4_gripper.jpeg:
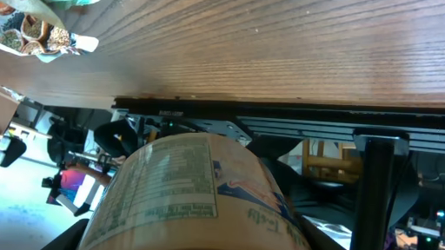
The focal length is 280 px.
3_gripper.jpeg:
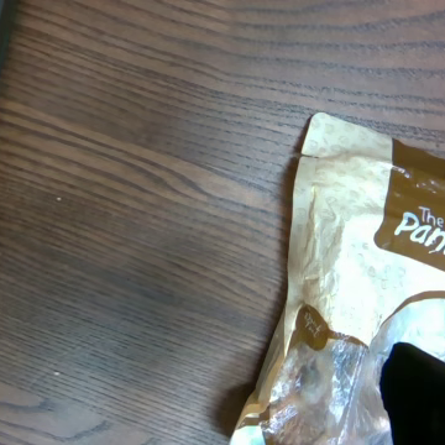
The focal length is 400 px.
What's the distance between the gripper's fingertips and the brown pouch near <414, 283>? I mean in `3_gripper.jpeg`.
~16.3 cm
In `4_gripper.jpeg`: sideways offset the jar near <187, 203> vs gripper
left by 0.3 cm
